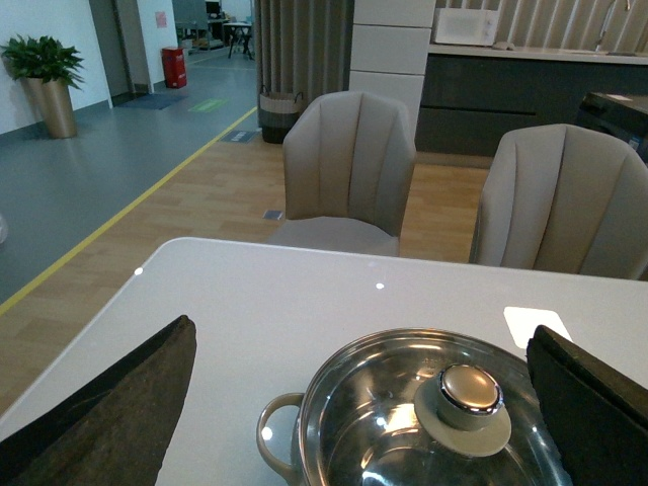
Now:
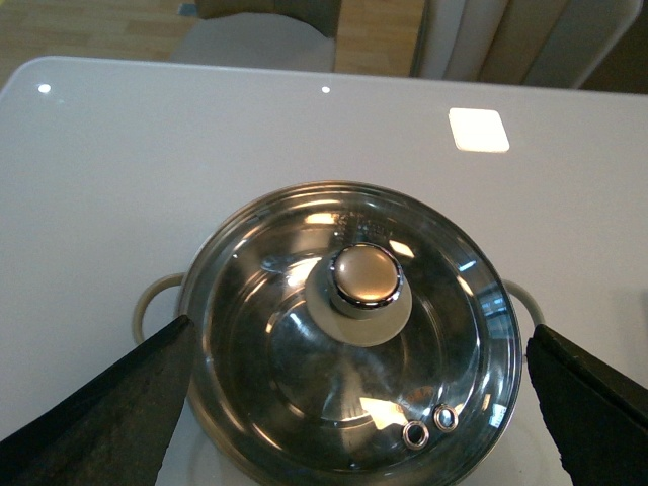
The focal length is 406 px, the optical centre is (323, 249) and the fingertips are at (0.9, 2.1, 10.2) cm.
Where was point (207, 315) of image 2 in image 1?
[320, 436]
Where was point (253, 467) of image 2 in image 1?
out of view
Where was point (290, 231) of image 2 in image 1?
[391, 370]
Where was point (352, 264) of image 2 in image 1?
[458, 377]
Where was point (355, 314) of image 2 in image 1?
[465, 424]
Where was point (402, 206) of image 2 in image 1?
[488, 354]
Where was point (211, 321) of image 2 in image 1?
[323, 443]
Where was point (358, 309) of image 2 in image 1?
[467, 414]
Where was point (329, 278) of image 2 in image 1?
[437, 390]
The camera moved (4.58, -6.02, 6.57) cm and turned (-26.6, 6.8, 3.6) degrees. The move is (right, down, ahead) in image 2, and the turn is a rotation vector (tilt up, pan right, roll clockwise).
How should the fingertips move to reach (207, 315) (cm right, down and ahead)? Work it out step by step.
Same point in image 1: (320, 436)
Lens distortion: small
Corrected for the turn = (320, 436) rotated by (26.6, -6.8, -3.6) degrees = (278, 237)
Disparity in y = 237 - 315 = -78 px
Pixels from centre = 237 - 249 = -12 px
Depth = (focal length * move down - pixels from centre * move ahead) / disparity = (406 * (-6.02) - (-12) * 6.57) / (-78) = (-2444.12 - (-78.84)) / (-78) = -2365.28 / (-78) = 30.3 cm
Right of the camera = (x - centre x) * depth / focal length = (207 - 323) * 30.3 / 406 = -8.7 cm
Down from the camera = (y - centre y) * depth / focal length = (315 - 249) * 30.3 / 406 = 4.9 cm
Offset = (right, down, depth) - fingertips = (-8.7, 4.9, 30.3) - (0.9, 2.1, 10.2) = (-9.6, 2.8, 20.1) cm
Would the fingertips close on that exact spot? no
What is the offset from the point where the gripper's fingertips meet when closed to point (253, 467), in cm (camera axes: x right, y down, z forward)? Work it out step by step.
Same point in image 1: out of view, so can't triangulate
Estimated depth ~ 25.7 cm
Right of the camera ~ -4.5 cm
Down from the camera ~ 14.0 cm
Offset = (right, down, depth) - fingertips = (-4.5, 14.0, 25.7) - (0.9, 2.1, 10.2) = (-5.4, 11.9, 15.5) cm
Would the fingertips close on that exact spot? no
